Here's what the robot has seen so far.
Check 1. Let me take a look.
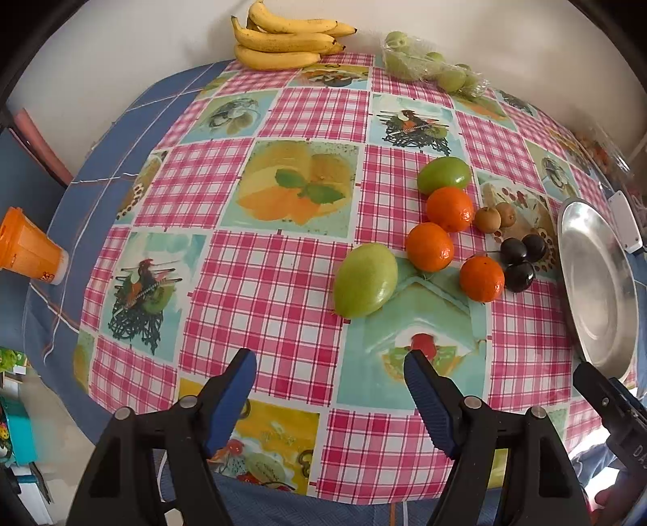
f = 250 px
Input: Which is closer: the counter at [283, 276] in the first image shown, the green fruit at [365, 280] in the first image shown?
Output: Comparing how far the counter at [283, 276] in the first image shown and the green fruit at [365, 280] in the first image shown are from the camera, the nearer is the green fruit.
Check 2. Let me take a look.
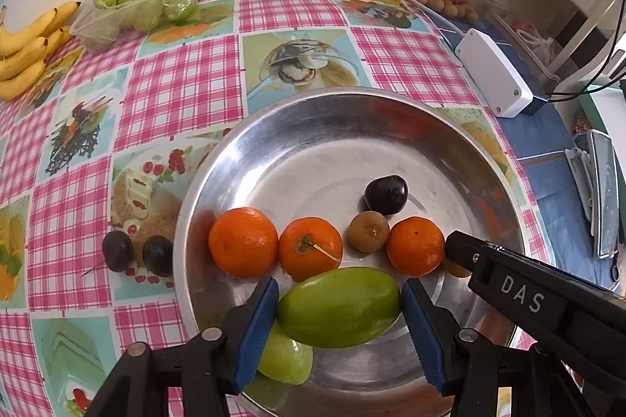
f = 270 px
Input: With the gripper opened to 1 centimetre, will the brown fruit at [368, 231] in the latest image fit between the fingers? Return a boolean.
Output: false
